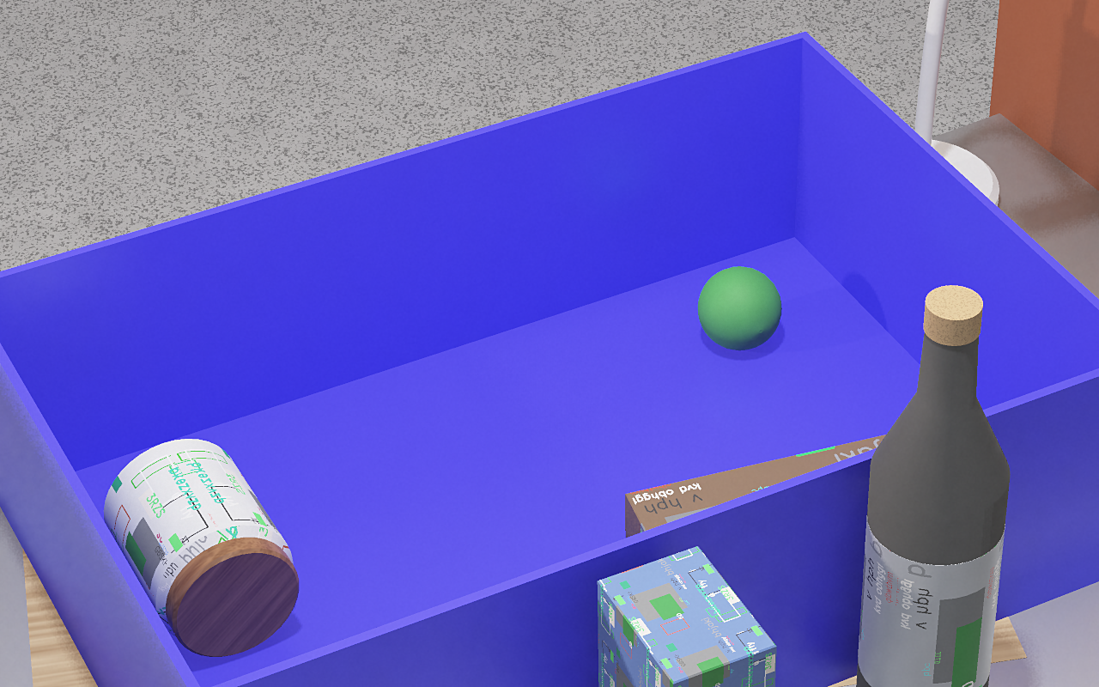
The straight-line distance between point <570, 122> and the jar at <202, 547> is 0.4 m.
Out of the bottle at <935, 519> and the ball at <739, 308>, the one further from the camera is the ball.
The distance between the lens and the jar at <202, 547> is 1.7 m.
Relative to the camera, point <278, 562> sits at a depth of 1.7 m.
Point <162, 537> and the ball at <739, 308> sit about 0.4 m from each other.
